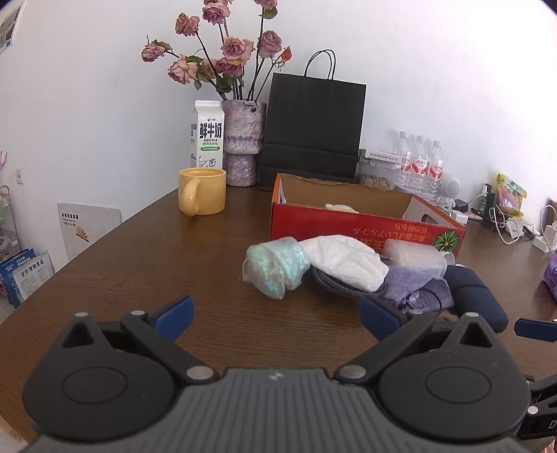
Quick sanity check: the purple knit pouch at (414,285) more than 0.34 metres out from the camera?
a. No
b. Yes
a
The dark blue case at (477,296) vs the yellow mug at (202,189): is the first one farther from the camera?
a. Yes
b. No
b
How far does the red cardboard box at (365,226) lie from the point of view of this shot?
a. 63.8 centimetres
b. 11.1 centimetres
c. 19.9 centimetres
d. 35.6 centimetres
d
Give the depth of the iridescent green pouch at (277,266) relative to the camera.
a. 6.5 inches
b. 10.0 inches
b
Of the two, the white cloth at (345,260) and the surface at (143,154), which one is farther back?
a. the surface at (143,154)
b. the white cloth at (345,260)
a
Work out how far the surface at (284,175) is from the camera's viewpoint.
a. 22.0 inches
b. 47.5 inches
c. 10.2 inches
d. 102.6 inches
a
